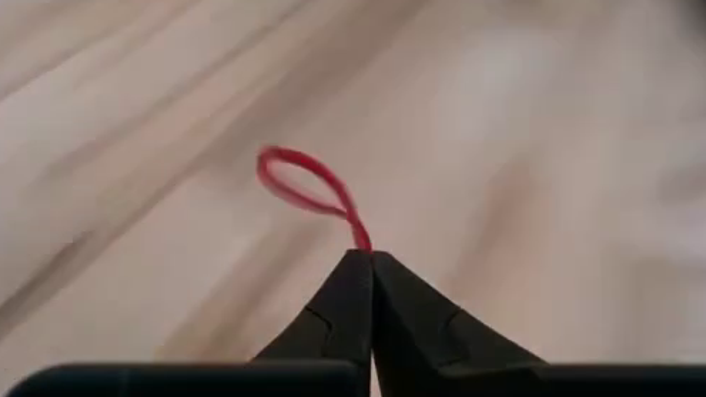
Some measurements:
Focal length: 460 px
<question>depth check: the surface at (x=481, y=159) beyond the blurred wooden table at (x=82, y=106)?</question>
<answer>yes</answer>
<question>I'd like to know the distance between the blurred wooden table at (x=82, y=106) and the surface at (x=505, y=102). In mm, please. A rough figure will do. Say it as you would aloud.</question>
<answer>two hundred forty-eight millimetres</answer>
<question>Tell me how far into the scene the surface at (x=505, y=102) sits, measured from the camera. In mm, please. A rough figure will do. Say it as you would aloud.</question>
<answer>three hundred ten millimetres</answer>
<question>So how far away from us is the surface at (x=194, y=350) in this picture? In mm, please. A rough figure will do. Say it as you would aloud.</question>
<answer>one hundred seventy-nine millimetres</answer>
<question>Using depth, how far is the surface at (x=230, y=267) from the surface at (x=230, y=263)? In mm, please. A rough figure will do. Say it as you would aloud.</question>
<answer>two millimetres</answer>
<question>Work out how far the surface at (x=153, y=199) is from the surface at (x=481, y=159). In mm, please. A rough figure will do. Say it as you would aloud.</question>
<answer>one hundred eighty-eight millimetres</answer>
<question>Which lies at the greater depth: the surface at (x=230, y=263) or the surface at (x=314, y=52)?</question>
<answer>the surface at (x=314, y=52)</answer>
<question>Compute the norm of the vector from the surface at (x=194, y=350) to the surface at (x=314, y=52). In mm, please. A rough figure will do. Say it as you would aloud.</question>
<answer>one hundred sixty-one millimetres</answer>
